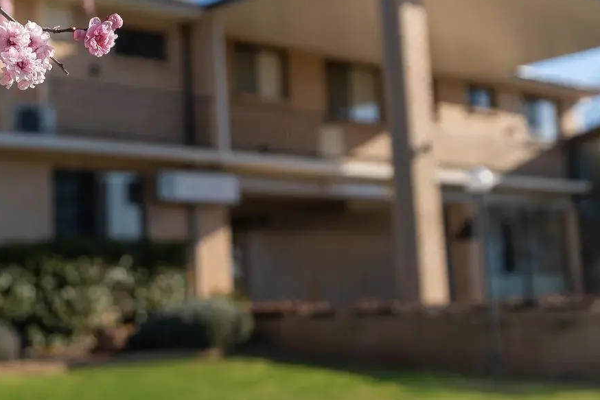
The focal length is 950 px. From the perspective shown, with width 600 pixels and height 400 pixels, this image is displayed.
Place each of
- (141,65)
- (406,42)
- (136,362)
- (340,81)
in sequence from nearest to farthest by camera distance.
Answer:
1. (136,362)
2. (406,42)
3. (141,65)
4. (340,81)

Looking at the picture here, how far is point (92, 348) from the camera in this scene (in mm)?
14960

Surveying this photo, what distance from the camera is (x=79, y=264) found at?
49.8ft

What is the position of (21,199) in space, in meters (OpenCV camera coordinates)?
(-4.64, -0.01, 15.63)

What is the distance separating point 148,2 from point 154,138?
249 centimetres

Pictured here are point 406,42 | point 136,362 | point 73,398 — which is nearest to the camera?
point 73,398

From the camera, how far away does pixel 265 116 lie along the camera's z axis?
19201 millimetres

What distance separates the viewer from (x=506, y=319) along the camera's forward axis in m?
12.2

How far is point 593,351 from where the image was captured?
37.7 feet

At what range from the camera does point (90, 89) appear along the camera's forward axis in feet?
54.0

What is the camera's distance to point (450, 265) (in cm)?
2380

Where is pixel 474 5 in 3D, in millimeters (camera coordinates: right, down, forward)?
(3164, -3539, 17343)

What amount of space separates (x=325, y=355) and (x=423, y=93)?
439 cm

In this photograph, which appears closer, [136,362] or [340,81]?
[136,362]

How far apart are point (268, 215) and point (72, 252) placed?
781 cm

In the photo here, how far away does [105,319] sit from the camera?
604 inches

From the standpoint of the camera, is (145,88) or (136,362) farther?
(145,88)

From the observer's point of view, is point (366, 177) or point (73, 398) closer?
point (73, 398)

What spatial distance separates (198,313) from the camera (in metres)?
13.5

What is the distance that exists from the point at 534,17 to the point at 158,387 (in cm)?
1134

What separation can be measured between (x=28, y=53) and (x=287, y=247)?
18.6 m

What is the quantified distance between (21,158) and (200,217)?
3614 millimetres

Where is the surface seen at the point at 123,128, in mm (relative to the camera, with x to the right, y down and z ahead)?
(-3180, -1282, 16924)
